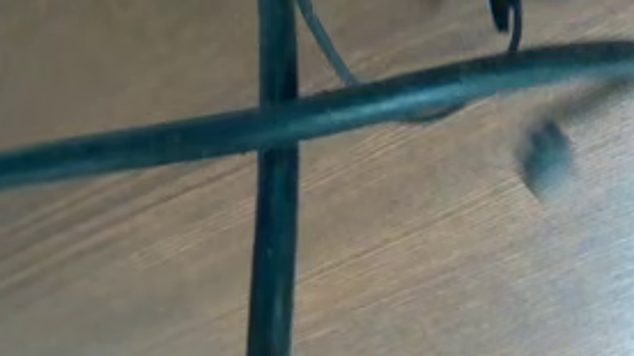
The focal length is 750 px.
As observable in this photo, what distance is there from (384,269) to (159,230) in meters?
0.130

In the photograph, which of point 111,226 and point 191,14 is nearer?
point 191,14

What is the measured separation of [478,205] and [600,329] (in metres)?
0.090

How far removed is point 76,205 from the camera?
0.433 meters

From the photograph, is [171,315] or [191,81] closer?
[191,81]

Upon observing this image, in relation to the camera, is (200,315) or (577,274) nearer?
(577,274)

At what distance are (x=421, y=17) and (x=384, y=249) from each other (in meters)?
0.126

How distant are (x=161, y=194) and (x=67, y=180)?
0.058 meters

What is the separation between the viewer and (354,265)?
41.7 centimetres

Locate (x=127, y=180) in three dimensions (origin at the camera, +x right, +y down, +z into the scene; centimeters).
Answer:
(-11.0, 0.1, 42.6)

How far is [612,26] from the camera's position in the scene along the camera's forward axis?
1.234 feet

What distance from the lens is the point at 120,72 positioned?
1.361 feet

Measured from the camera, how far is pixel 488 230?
1.323 feet

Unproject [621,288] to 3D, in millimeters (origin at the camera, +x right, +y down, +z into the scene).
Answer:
(157, 56, 400)

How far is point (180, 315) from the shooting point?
437 millimetres

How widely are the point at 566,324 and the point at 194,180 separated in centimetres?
21.5

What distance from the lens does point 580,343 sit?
40.8 cm

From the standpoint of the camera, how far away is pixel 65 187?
1.422 feet

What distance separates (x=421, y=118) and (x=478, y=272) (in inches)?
3.48

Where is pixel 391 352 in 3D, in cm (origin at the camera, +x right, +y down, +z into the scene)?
(4.0, 9.6, 42.3)

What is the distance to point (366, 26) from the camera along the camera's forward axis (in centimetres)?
39.2
